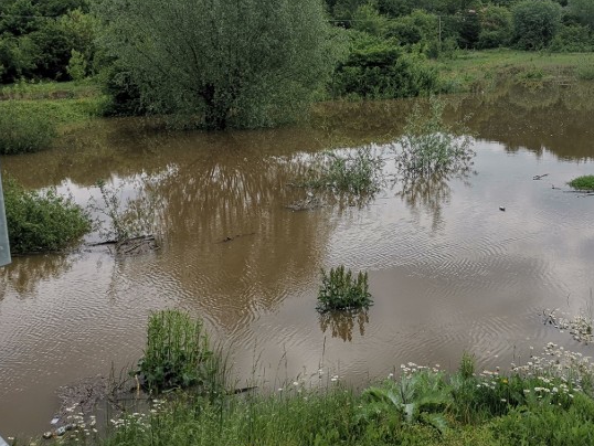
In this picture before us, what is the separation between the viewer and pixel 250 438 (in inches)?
217

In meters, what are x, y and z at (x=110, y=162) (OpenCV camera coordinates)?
(-5.33, -1.75, 20.13)

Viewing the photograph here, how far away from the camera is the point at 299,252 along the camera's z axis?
12180 mm

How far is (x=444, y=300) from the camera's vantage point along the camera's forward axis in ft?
31.9

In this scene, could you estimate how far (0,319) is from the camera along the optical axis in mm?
9944

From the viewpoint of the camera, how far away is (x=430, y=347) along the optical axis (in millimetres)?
8318

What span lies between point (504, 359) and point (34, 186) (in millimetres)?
13428

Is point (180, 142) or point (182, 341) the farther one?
point (180, 142)

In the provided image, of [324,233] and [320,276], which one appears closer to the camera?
[320,276]

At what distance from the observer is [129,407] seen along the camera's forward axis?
718cm

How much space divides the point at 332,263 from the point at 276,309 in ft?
6.59

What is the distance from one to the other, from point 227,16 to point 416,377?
1741 cm

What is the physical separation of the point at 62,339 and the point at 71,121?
18805 mm

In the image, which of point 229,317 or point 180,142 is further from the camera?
point 180,142

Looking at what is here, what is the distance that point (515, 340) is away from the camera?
27.5 ft

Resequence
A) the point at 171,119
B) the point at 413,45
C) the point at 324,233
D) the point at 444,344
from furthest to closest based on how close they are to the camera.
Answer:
the point at 413,45
the point at 171,119
the point at 324,233
the point at 444,344

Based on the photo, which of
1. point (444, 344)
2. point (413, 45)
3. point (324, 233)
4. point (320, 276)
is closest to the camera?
point (444, 344)

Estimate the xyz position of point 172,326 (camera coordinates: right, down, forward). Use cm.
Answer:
(-150, 126, 858)

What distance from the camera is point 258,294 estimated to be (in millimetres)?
10410

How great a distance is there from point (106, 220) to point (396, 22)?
40713mm

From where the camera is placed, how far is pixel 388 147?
2079cm

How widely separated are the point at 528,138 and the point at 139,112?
49.9 ft

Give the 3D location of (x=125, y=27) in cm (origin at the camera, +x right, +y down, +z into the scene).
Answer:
(-568, -653, 2295)
